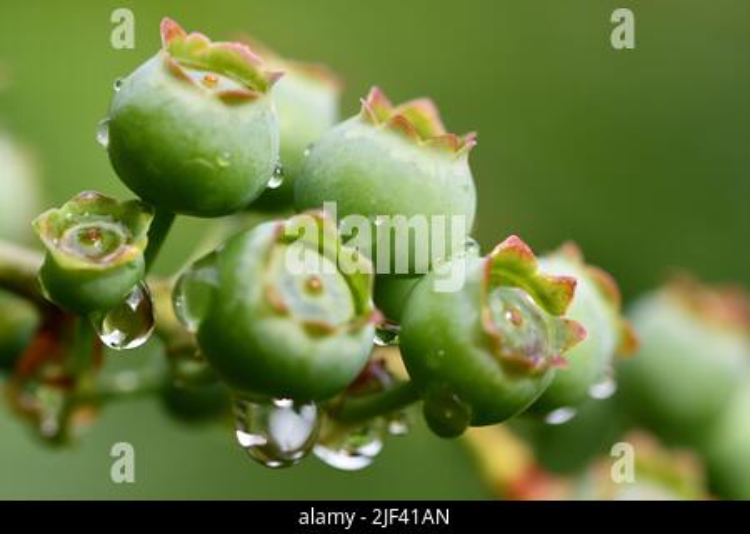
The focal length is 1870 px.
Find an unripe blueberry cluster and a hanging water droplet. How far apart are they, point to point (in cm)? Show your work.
Unripe blueberry cluster: pixel (320, 264), depth ~ 9.8 cm
Hanging water droplet: pixel (275, 431), depth ~ 10.4 cm
Offset in the image plane ~ 1.0 cm
Depth offset = 10.4 - 9.8 = 0.6 cm
Distance = sqrt(offset in the image plane**2 + depth offset**2) = sqrt(1.0**2 + 0.6**2) = 1.2 cm
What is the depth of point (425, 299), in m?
0.101
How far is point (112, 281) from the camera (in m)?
0.099
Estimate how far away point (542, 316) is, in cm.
10.2
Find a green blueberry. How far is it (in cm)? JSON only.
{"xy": [195, 125], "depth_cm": 10.0}
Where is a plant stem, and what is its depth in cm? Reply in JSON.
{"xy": [375, 404], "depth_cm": 11.0}
